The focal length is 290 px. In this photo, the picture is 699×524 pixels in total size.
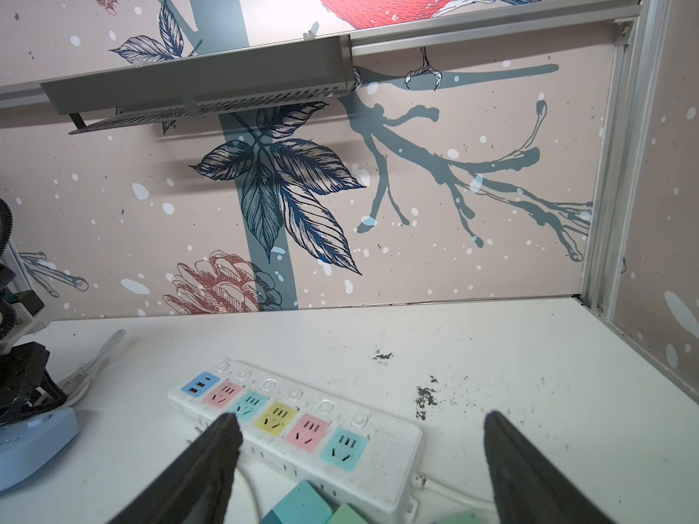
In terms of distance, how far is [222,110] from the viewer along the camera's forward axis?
384mm

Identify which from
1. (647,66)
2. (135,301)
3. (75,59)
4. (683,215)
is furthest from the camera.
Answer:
(135,301)

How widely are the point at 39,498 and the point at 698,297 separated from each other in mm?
755

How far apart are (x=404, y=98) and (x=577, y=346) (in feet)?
1.44

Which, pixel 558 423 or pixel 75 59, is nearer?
pixel 558 423

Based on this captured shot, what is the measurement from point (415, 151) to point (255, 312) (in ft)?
1.38

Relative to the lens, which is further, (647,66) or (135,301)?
(135,301)

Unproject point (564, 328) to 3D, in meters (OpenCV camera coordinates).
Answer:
(0.325, 0.093, 0.433)

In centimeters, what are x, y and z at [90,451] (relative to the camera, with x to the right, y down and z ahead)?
(-29.1, 20.0, 34.8)

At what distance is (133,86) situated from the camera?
0.38 m

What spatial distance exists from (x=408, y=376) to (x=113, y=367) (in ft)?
1.53

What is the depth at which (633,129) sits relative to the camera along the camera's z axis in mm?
415

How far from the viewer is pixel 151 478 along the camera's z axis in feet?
1.01

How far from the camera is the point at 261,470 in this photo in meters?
0.30

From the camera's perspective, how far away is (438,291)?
1.917 ft

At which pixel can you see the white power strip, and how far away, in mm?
(297, 422), 307 mm

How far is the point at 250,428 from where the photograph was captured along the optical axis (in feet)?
1.01

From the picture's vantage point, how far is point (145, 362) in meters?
0.49
